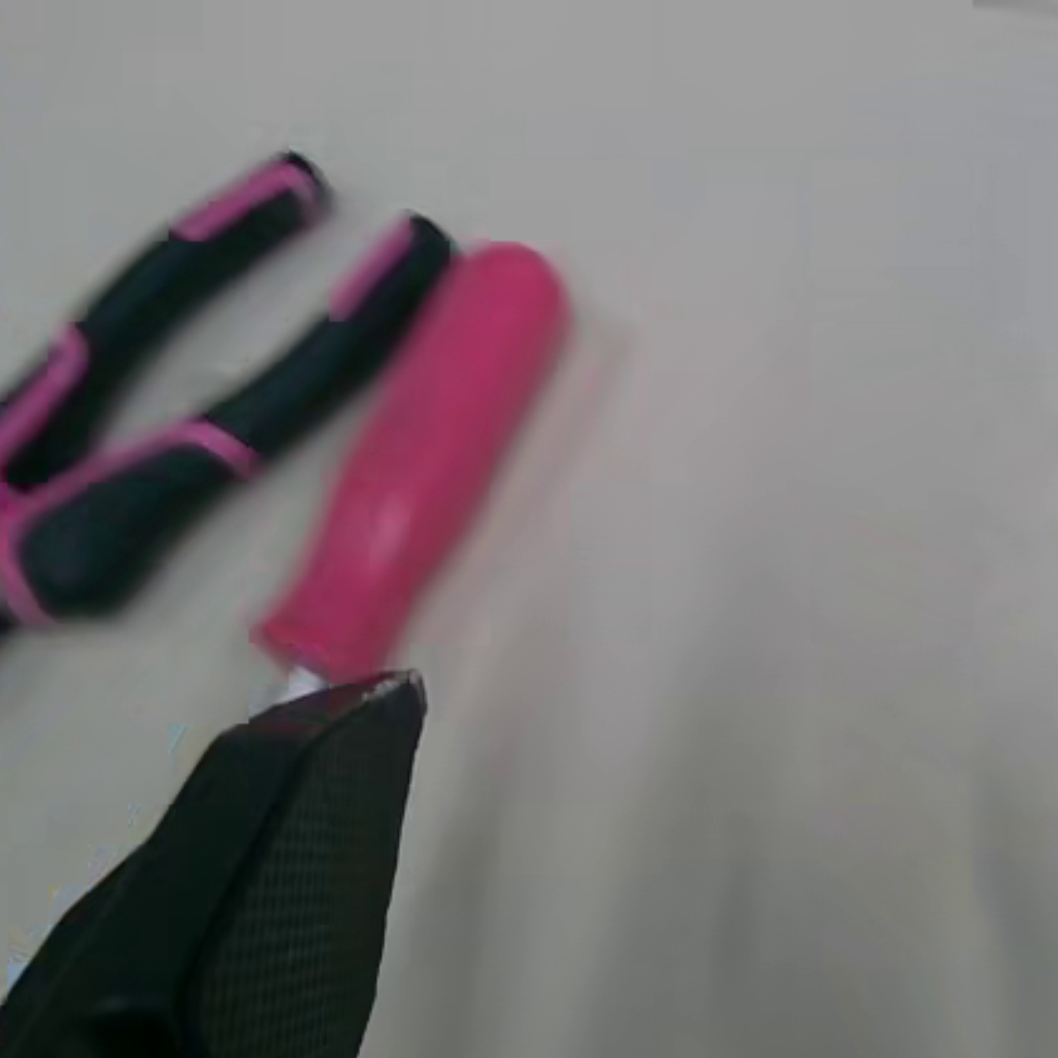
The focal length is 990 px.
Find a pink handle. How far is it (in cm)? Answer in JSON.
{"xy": [463, 383], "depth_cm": 16.0}
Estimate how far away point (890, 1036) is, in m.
0.124
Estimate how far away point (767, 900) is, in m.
0.134
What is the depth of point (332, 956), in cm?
7.4
